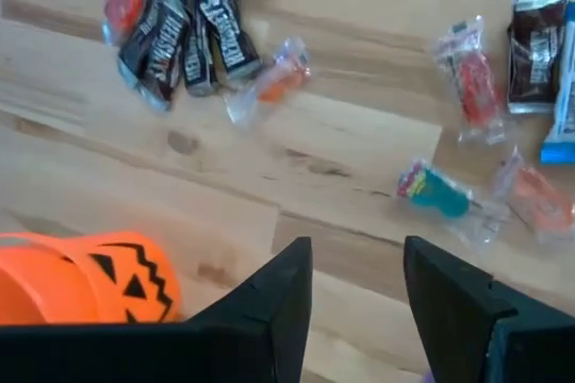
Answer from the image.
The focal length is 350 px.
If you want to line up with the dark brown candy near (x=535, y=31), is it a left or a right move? Right.
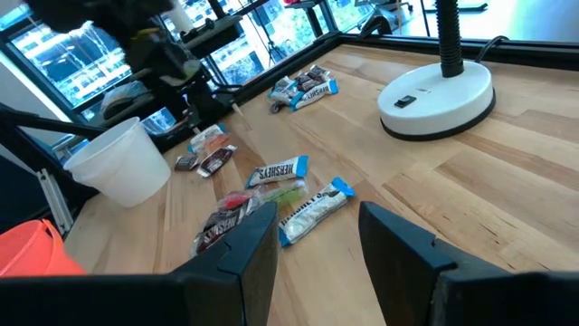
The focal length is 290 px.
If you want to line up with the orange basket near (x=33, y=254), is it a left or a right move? Left.
